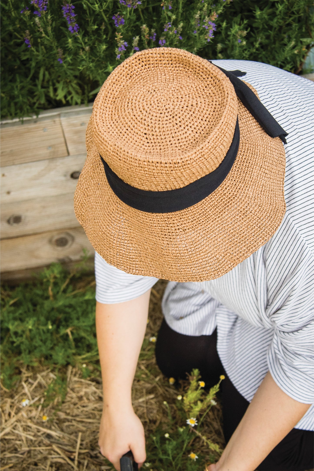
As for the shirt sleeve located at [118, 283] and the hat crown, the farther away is the shirt sleeve.
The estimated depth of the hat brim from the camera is seventy-four centimetres.
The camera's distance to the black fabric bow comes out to seventy-seven centimetres.
